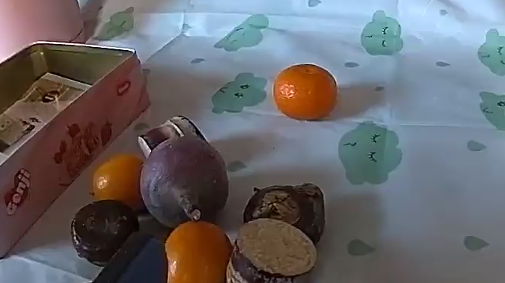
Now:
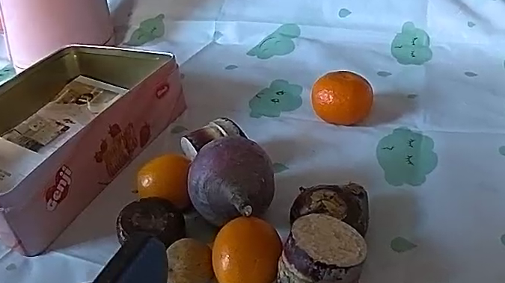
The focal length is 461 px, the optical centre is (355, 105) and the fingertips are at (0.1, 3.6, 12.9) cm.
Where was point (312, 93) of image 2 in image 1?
[274, 88]
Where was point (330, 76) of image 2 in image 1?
[292, 70]
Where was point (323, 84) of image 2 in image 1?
[285, 78]
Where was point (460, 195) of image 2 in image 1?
[423, 194]
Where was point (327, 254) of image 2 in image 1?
[273, 262]
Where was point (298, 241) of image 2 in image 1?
[243, 248]
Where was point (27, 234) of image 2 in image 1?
out of view
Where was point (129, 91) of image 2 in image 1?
[90, 89]
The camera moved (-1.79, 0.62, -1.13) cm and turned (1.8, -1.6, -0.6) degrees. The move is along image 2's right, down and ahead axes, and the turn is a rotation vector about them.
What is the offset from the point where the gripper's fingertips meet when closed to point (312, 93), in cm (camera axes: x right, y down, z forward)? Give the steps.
Match in image 1: (274, 88)
Lens distortion: small
Corrected for the turn = (274, 88) rotated by (-1.8, 1.6, 0.6) degrees = (287, 102)
Shift in x = 287 − 312 = -25 px
Pixels from centre = 287 − 355 = -68 px
Depth = (focal length × move right − pixels from centre × move ahead) / shift = (461 × (-1.79) − (-68) × (-1.13)) / (-25) = (-825.19 − 76.84) / (-25) = -902.03 / (-25) = 36.1 cm
Right of the camera = (x − centre x) × depth / focal length = (312 − 355) × 36.1 / 461 = -3.4 cm
Down from the camera = (y − centre y) × depth / focal length = (93 − 105) × 36.1 / 461 = -0.9 cm
From the fingertips = (right, down, depth) − fingertips = (-3.4, -0.9, 36.1) − (0.1, 3.6, 12.9) = (-3.5, -4.5, 23.2) cm
Is that point where the fingertips would close? no
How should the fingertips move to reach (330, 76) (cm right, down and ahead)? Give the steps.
Match in image 1: (292, 70)
Lens distortion: small
Corrected for the turn = (292, 70) rotated by (-1.8, 1.6, 0.6) degrees = (305, 84)
Shift in x = 305 − 330 = -25 px
Pixels from centre = 305 − 355 = -50 px
Depth = (focal length × move right − pixels from centre × move ahead) / shift = (461 × (-1.79) − (-50) × (-1.13)) / (-25) = (-825.19 − 56.5) / (-25) = -881.69 / (-25) = 35.3 cm
Right of the camera = (x − centre x) × depth / focal length = (330 − 355) × 35.3 / 461 = -1.9 cm
Down from the camera = (y − centre y) × depth / focal length = (76 − 105) × 35.3 / 461 = -2.2 cm
From the fingertips = (right, down, depth) − fingertips = (-1.9, -2.2, 35.3) − (0.1, 3.6, 12.9) = (-2.0, -5.8, 22.4) cm
Is that point where the fingertips would close? no
